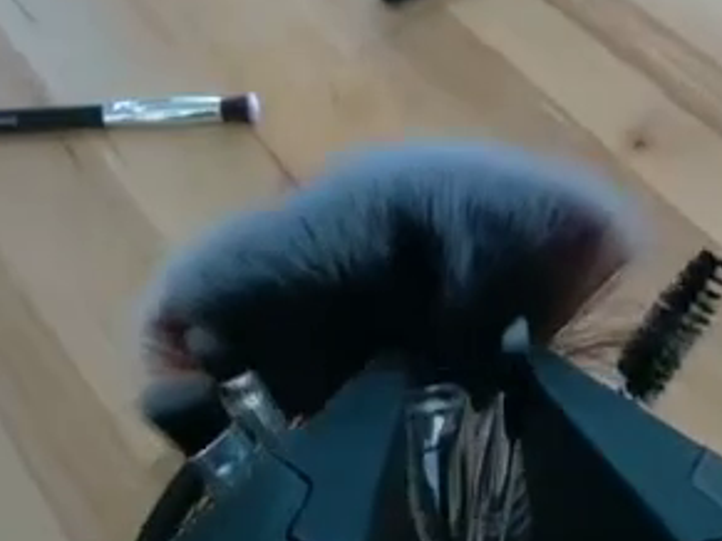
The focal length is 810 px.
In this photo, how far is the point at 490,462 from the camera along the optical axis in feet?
0.345

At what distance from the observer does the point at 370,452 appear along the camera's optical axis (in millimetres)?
76

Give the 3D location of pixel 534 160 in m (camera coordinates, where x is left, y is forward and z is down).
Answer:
(-0.059, 0.270, -0.037)

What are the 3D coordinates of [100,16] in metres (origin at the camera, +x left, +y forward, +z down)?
(0.099, 0.310, -0.097)

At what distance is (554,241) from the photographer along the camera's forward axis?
11.3cm

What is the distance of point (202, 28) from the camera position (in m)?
0.305

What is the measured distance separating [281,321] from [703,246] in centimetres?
18.2

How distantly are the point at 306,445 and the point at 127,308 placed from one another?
7.55 inches

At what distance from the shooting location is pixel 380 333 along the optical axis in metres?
0.113

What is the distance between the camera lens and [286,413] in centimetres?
11.8

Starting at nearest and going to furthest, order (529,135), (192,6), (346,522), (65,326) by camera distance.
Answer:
(346,522) < (65,326) < (529,135) < (192,6)

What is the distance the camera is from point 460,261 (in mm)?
110

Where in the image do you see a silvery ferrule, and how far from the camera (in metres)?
[442, 465], 0.103 metres

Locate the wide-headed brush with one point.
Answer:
[393,261]

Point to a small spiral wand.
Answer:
(676, 313)

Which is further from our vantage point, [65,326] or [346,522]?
[65,326]

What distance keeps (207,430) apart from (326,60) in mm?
200

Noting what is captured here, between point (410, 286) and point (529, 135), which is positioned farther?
point (529, 135)

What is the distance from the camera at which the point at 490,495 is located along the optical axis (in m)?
0.105

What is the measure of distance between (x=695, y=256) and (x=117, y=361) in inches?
7.17
